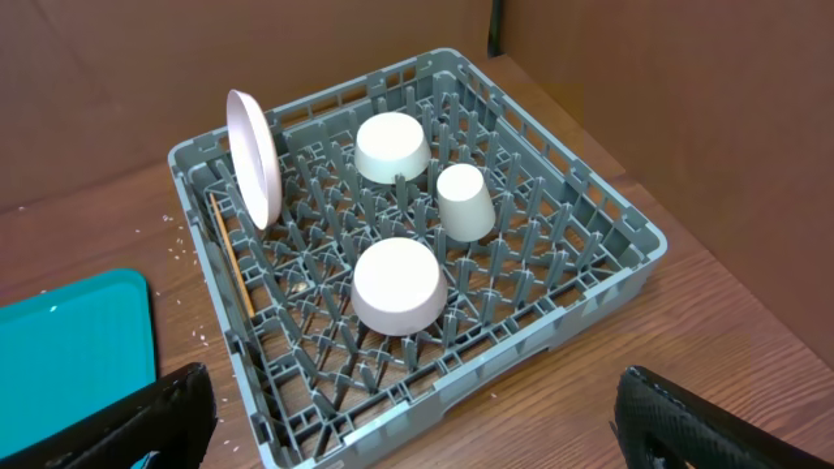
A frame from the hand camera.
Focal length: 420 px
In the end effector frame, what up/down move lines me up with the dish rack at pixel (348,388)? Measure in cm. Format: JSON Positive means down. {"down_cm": 30.5}
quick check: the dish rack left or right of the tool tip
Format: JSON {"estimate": "left"}
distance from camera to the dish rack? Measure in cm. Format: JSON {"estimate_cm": 50.0}
